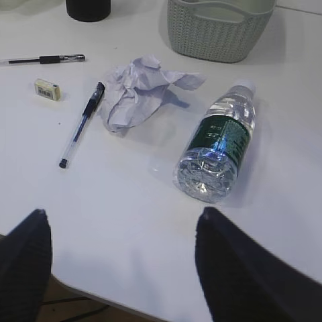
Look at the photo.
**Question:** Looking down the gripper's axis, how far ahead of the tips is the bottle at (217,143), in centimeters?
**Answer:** ~21.2cm

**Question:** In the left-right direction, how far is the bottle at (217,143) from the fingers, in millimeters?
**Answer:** right 103mm

